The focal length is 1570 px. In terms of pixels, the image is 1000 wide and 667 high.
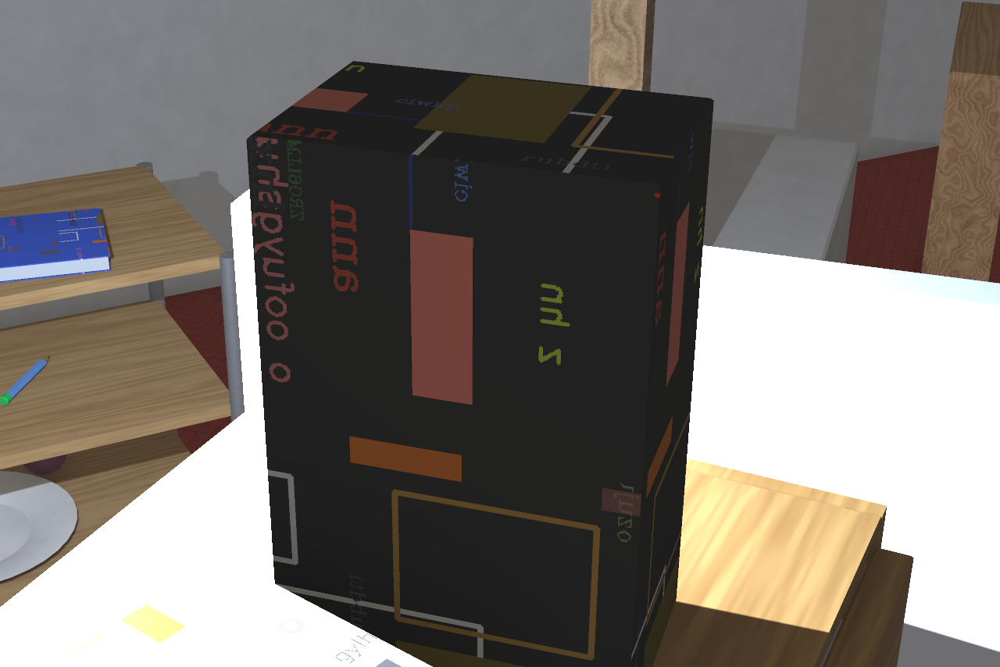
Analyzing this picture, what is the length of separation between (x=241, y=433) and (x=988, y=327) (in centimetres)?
27.4

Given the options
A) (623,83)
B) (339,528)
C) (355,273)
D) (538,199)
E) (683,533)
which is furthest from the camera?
(623,83)

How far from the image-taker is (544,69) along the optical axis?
11.493ft

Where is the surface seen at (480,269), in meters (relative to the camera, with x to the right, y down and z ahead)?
(-0.004, -0.014, 0.344)

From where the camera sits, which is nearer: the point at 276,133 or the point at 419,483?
the point at 276,133

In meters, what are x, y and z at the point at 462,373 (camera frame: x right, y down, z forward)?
(-0.009, 0.009, 0.357)

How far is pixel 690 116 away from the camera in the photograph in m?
0.362

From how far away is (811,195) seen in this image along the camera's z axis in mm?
2203

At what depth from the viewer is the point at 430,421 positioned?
36.5cm

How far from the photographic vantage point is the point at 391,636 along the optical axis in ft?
1.301

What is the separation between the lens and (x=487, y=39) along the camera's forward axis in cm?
340.2

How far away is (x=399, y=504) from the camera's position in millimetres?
378

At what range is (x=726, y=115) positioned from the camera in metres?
3.802

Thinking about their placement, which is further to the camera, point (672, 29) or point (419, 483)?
point (672, 29)

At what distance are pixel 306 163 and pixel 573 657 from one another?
0.447 ft

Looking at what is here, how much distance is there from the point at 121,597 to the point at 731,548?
177 millimetres

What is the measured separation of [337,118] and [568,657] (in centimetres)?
14.1
